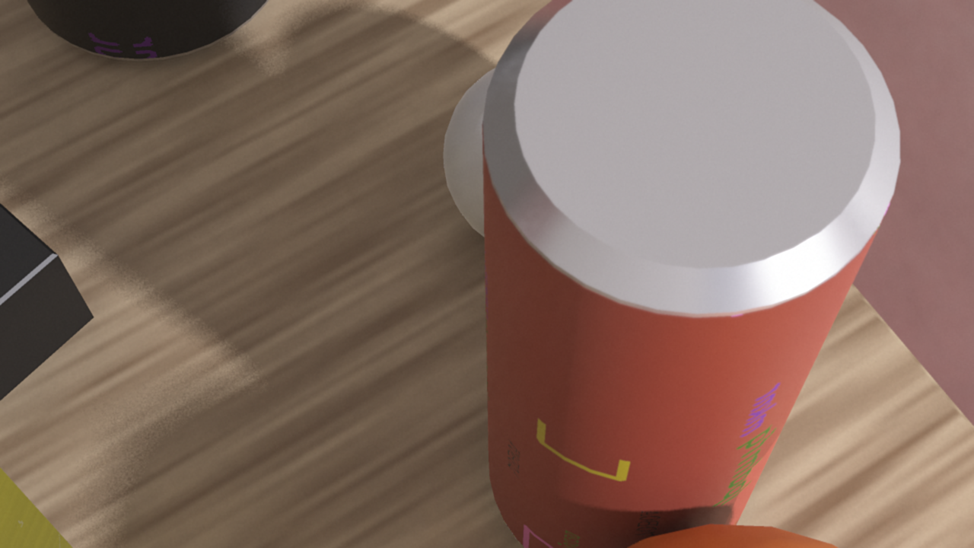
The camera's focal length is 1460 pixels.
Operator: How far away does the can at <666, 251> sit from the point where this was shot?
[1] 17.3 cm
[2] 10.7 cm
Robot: 1
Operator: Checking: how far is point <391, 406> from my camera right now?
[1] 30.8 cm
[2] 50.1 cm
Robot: 1
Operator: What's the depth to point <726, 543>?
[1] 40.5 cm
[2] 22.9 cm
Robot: 2
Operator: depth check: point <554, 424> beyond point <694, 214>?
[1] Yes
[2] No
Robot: 1
